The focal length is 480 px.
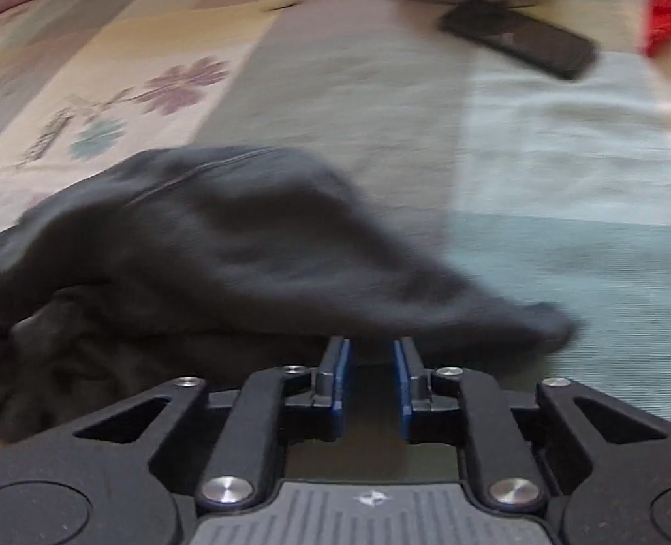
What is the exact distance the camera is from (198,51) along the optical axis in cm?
51.0

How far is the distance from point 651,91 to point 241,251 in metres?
0.371

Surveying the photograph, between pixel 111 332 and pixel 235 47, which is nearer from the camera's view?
pixel 111 332

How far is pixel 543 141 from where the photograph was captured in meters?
0.328

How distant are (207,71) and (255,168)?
0.306 m

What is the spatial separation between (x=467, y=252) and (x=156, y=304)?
180 millimetres

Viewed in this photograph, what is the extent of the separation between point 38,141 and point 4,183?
6.5 cm

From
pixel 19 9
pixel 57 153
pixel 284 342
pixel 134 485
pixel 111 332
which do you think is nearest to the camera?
pixel 134 485

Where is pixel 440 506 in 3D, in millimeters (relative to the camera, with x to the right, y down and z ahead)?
(13, 30, 55)

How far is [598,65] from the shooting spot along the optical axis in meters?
0.373

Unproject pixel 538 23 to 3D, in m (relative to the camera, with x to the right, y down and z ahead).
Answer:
(0.204, -0.252, 0.417)

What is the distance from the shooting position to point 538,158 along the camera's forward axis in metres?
0.319

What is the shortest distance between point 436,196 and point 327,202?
4.74 inches

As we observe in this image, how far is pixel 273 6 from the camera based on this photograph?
1.761 feet

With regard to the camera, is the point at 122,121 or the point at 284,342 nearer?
the point at 284,342

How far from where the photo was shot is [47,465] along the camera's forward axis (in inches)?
2.31

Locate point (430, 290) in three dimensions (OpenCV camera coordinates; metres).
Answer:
(0.040, 0.008, 0.202)

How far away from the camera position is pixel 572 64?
0.373m

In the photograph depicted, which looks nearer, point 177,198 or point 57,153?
point 177,198

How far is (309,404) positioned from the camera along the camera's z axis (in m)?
0.093

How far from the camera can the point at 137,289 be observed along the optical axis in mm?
241

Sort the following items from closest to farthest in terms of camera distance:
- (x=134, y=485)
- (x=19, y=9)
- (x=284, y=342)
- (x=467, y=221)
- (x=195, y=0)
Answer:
(x=134, y=485)
(x=284, y=342)
(x=467, y=221)
(x=195, y=0)
(x=19, y=9)

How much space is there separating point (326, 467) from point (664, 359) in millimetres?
188
